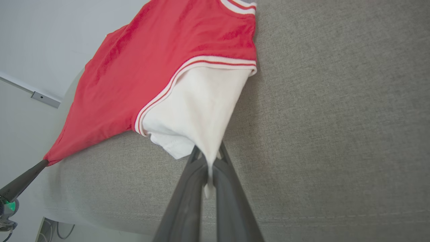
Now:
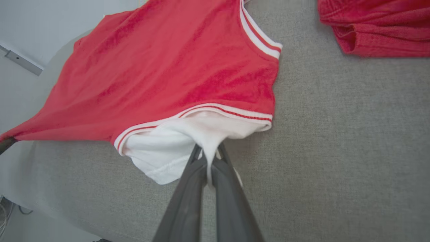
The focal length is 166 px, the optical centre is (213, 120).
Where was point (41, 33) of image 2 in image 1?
[58, 70]
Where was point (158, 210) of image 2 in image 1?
[170, 179]
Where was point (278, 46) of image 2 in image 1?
[252, 5]
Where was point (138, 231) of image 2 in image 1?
[155, 205]
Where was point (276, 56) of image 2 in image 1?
[253, 13]
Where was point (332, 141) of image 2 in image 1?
[319, 67]
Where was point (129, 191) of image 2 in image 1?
[143, 169]
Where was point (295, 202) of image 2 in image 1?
[294, 132]
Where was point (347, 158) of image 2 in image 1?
[337, 78]
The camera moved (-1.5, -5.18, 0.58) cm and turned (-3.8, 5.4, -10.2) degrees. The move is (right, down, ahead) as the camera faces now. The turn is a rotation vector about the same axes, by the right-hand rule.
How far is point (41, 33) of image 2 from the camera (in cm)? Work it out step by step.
Same point in image 1: (58, 70)
Lens distortion: too large to triangulate
Depth ≈ 72.0 cm
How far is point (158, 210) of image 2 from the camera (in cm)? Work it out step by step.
Same point in image 1: (170, 179)
Lens distortion: small
Corrected for the turn = (170, 179) rotated by (3.8, -5.4, 10.2) degrees = (145, 159)
Disparity in y = 159 − 210 = -51 px
Pixels from centre = 159 − 120 = 39 px
Depth = (focal length × move down − pixels from centre × move ahead) / disparity = (166 × (-5.18) − 39 × 0.58) / (-51) = (-859.88 − 22.62) / (-51) = -882.5 / (-51) = 17.3 cm
